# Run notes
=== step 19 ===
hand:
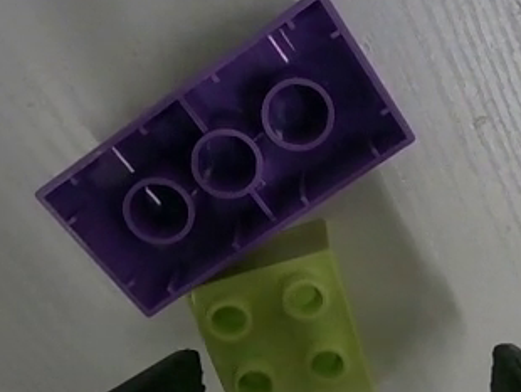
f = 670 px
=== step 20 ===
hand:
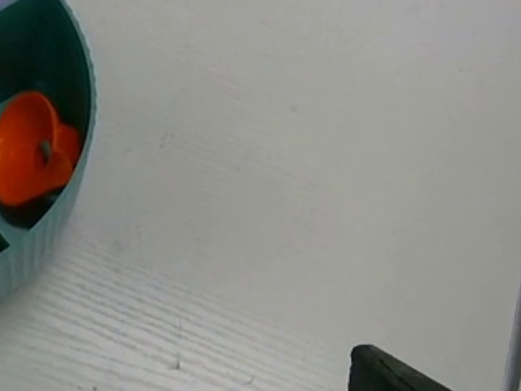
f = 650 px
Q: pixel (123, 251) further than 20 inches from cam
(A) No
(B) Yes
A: A
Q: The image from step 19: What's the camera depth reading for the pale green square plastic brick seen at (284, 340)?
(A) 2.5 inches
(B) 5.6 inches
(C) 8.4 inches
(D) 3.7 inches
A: B
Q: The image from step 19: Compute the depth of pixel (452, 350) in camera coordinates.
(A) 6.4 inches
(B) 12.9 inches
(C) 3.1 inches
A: A
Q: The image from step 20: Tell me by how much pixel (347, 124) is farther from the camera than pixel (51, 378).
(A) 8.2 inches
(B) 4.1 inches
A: B
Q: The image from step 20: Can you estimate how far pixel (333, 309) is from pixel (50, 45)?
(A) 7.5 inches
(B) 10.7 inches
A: A
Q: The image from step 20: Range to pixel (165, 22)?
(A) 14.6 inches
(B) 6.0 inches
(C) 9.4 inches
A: A
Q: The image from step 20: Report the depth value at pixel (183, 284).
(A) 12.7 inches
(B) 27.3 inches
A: A
